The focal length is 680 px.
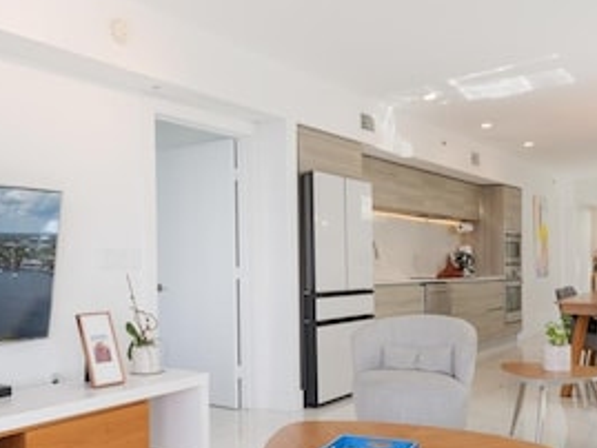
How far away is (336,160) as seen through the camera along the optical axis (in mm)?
6061

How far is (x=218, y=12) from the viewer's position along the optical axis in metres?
4.25

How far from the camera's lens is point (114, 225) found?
4.22 metres

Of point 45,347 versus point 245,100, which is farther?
point 245,100

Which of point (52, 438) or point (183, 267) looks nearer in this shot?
point (52, 438)

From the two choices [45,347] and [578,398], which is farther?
[578,398]

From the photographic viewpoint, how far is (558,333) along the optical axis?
13.4 ft

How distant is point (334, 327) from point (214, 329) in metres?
1.00

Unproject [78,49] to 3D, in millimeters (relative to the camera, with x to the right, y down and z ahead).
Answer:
(-1178, -926, 3704)

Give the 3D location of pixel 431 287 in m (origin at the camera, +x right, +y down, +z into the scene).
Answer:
(1.52, 0.74, 7.70)

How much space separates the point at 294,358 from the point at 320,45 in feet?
7.86

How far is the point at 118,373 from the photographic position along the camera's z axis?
12.5 ft

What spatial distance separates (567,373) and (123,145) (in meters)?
3.05

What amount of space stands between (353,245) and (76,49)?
3051 millimetres

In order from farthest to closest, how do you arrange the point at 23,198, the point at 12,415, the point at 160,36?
the point at 160,36
the point at 23,198
the point at 12,415

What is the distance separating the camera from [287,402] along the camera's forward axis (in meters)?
5.37

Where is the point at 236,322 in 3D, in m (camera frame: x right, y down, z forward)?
(-0.50, 0.81, 5.46)

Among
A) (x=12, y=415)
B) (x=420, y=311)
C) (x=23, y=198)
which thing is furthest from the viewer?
(x=420, y=311)

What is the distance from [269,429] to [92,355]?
5.23 feet

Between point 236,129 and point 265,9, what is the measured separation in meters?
1.28

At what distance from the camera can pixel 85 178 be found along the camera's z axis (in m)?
4.06

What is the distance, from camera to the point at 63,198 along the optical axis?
3.89 m

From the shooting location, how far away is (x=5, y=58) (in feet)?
12.1
